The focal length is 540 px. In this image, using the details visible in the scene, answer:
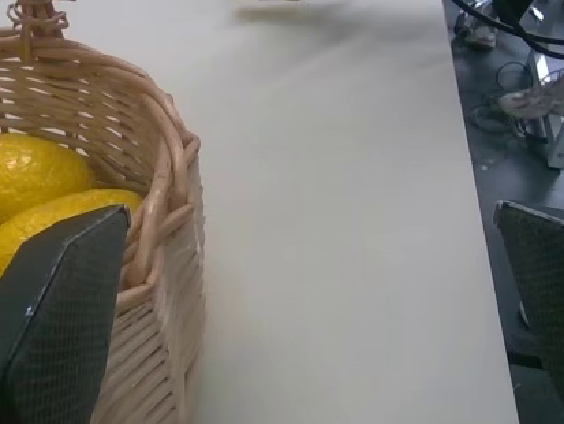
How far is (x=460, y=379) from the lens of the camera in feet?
0.75

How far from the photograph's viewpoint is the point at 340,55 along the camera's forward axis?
0.44 meters

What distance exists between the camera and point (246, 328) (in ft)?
0.78

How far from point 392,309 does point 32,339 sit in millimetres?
210

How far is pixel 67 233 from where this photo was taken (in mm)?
79

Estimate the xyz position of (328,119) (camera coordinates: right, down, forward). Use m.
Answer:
(0.032, -0.064, 0.371)

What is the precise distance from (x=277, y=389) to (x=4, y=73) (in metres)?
0.19

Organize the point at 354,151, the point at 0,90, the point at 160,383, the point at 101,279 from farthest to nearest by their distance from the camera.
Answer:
the point at 354,151, the point at 0,90, the point at 160,383, the point at 101,279

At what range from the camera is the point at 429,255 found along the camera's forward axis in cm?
28.1

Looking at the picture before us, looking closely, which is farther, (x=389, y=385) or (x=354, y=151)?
(x=354, y=151)

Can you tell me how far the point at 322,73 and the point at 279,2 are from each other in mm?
144

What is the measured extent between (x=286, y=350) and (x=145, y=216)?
11.0 cm

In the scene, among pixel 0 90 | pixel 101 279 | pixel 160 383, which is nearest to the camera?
pixel 101 279

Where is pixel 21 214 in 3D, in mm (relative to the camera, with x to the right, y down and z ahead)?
(-109, 1, 219)

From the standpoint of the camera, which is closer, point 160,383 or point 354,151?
point 160,383

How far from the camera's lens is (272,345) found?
0.765 ft

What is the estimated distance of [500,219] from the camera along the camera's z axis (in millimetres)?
104

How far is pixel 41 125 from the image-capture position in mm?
260

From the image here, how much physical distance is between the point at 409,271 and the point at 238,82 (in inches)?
8.19

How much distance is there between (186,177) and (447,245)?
0.17 m

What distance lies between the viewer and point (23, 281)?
0.222ft

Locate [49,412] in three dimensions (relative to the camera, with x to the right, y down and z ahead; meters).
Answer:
(-0.028, 0.024, 0.065)

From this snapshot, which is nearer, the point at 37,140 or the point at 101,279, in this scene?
the point at 101,279
